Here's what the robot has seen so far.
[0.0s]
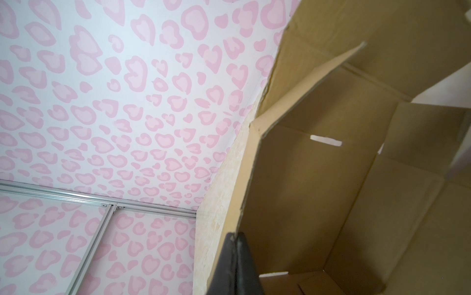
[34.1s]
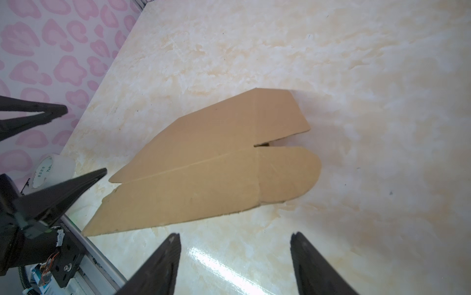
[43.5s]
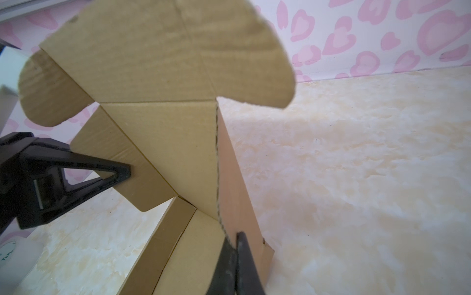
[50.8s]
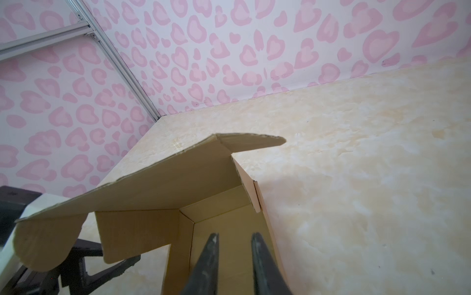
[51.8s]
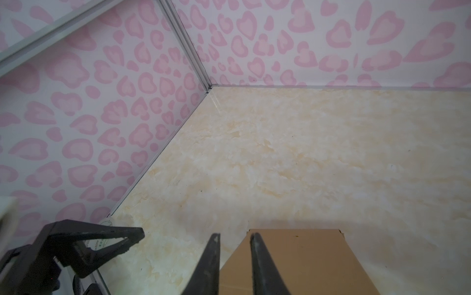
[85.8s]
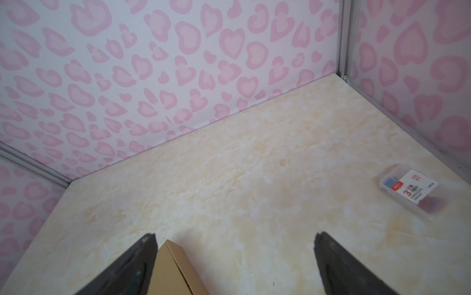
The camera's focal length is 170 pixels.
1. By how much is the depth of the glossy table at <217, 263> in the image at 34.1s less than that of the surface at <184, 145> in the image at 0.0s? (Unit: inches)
16.8 inches
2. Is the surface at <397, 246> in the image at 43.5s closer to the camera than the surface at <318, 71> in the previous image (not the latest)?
yes
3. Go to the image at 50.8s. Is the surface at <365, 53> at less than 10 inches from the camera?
no
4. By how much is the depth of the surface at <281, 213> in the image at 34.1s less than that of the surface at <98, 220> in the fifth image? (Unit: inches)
14.1 inches
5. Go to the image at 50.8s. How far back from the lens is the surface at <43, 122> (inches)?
20.6 inches
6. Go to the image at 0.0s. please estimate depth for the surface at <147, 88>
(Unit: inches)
20.7 inches
